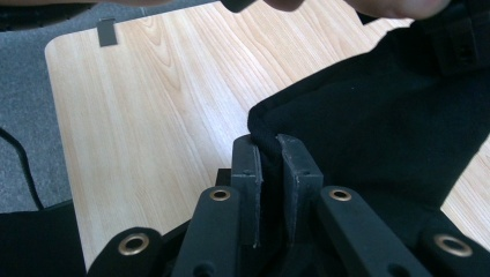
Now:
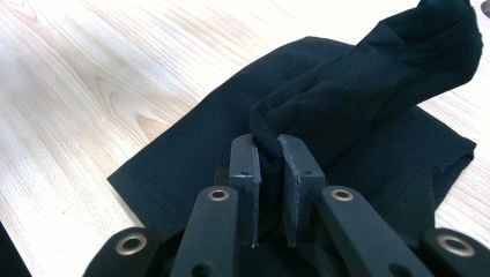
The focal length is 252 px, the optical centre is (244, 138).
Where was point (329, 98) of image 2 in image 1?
moved
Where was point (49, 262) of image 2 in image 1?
out of view
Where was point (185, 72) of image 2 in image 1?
hidden
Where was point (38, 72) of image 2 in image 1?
[172, 166]
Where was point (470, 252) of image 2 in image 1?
on the gripper
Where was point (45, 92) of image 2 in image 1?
[176, 199]
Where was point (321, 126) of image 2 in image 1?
moved
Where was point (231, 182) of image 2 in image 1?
on the gripper
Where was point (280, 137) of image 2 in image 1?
moved
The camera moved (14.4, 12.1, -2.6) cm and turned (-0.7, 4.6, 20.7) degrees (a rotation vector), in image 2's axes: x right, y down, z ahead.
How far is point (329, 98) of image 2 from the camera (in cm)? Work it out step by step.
Same point in image 1: it moved, so can't triangulate
Estimated depth ≈ 13.0 cm
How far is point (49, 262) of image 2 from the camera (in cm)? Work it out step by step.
Same point in image 1: out of view, so can't triangulate
Estimated depth ≈ 17.6 cm
